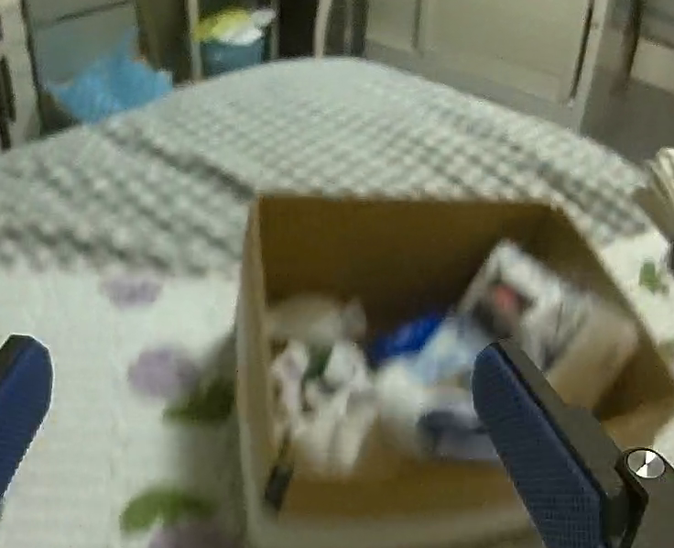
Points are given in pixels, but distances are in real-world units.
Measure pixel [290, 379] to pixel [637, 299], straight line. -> 31.2 centimeters
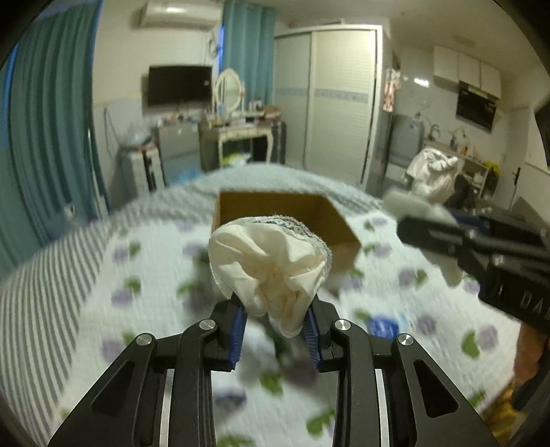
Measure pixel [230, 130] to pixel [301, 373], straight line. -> 209.6 centimeters
